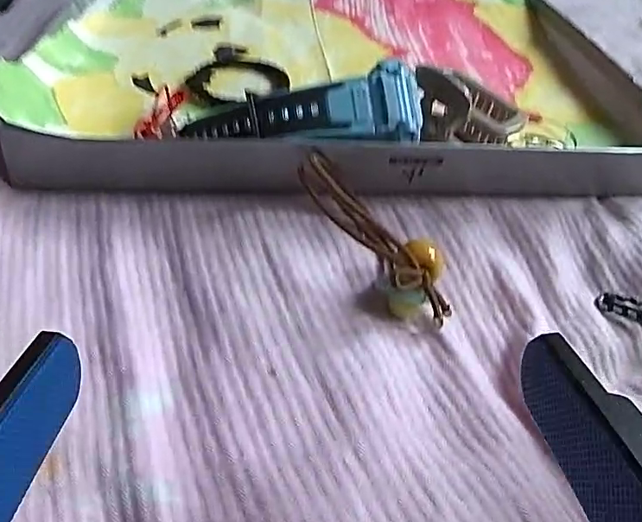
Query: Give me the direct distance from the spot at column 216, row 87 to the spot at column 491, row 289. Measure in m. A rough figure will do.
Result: 0.18 m
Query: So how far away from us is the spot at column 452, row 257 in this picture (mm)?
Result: 214 mm
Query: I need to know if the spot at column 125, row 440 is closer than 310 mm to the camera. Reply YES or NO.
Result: YES
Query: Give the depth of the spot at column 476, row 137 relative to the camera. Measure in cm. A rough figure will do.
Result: 23 cm
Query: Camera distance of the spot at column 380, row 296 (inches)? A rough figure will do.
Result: 8 in
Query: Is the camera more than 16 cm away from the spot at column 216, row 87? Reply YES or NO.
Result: YES
